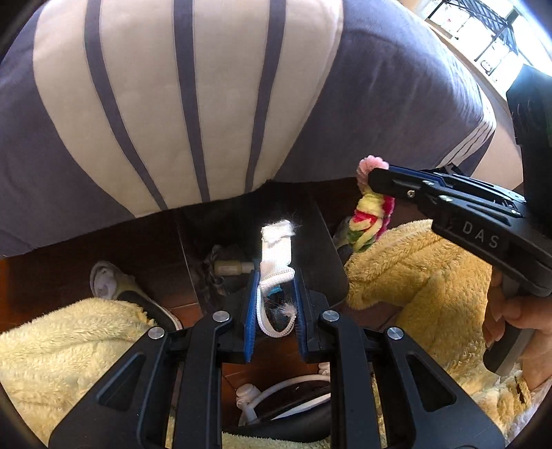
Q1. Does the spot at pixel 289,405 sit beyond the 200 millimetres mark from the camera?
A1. yes

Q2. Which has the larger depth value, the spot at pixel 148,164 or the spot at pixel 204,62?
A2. the spot at pixel 148,164

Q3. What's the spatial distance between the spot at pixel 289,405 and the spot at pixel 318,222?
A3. 299 millimetres

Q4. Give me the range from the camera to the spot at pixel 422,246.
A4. 293 millimetres

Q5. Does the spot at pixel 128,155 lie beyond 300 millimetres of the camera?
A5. no

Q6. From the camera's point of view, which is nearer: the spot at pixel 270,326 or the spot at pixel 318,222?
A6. the spot at pixel 270,326

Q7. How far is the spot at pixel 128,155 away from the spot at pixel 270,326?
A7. 157 millimetres

